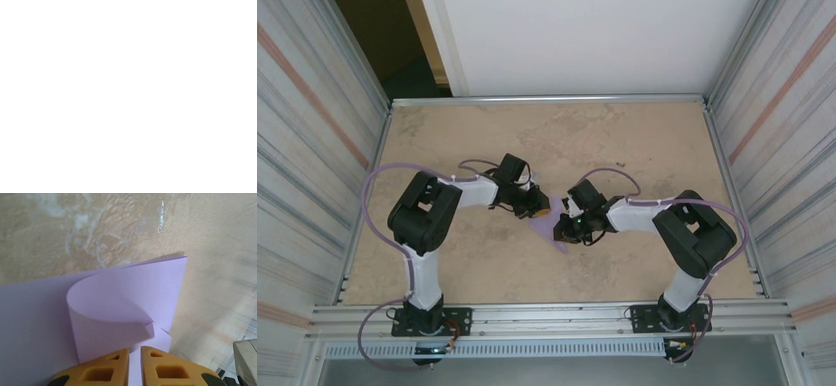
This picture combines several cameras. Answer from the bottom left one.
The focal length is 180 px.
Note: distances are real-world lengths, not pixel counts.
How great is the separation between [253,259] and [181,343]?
16.7 cm

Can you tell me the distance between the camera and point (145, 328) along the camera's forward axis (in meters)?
0.098

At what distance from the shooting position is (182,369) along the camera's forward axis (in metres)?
0.068

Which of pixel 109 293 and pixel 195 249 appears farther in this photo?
pixel 195 249

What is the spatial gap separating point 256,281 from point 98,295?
0.360 meters

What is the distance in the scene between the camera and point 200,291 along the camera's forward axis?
13.8 centimetres

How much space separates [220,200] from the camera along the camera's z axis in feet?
0.342

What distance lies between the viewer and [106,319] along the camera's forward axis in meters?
0.074

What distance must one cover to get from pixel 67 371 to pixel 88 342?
0.013 meters

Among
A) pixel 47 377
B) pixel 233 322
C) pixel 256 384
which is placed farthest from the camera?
pixel 233 322

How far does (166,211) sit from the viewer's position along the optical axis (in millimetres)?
74

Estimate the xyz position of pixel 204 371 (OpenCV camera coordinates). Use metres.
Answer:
(0.028, 0.031, 0.064)

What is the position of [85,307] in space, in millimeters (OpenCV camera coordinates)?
(-16, 7, 64)

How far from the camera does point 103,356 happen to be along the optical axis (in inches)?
3.15

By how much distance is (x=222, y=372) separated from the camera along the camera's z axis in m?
0.497

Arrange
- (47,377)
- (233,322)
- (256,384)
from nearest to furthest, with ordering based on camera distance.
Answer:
(47,377) < (256,384) < (233,322)

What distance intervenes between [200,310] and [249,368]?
0.202ft

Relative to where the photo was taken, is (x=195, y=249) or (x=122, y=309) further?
(x=195, y=249)

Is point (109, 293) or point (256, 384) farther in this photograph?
point (256, 384)

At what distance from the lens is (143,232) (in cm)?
6.9

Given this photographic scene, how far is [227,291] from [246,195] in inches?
4.03

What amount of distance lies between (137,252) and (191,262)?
0.167ft

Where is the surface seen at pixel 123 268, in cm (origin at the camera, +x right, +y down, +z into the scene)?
(-0.2, -0.8, 6.9)
